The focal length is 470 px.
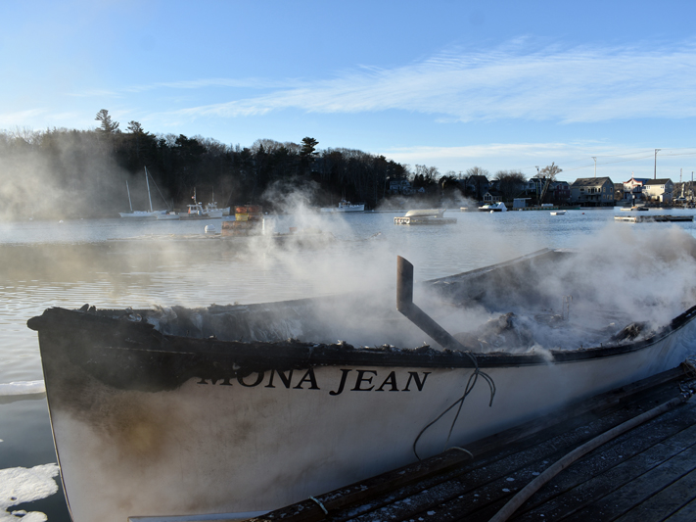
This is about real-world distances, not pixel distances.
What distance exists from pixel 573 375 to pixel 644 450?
783 mm

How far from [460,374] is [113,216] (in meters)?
73.4

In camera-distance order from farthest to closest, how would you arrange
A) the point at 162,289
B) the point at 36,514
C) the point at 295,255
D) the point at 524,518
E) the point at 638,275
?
the point at 295,255 > the point at 162,289 > the point at 638,275 > the point at 36,514 > the point at 524,518

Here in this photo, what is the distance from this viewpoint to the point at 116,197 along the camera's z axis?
6948cm

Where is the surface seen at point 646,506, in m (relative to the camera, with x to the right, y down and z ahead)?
(1.98, 1.63, 3.06)

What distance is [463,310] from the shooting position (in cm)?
698

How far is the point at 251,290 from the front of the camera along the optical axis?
42.2 feet

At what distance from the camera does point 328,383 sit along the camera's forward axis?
3113mm

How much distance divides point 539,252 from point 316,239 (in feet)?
67.8

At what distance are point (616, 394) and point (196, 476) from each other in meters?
4.07

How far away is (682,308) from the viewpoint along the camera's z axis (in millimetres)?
7318

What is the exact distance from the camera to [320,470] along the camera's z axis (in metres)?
3.39

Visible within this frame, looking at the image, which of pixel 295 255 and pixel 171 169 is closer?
pixel 295 255

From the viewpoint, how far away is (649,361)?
5161 millimetres

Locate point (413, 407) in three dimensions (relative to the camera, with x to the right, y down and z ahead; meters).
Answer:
(0.49, 1.10, 3.48)

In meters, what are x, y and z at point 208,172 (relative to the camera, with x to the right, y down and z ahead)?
(-22.25, -14.12, 75.00)

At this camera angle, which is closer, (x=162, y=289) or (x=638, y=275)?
(x=638, y=275)

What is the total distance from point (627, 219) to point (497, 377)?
210ft

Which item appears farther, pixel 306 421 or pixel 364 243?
pixel 364 243

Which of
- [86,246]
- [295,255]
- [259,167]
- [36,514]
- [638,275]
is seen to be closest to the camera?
[36,514]

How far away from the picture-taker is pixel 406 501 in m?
3.16

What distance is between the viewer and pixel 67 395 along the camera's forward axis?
2899 mm

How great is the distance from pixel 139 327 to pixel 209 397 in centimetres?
63
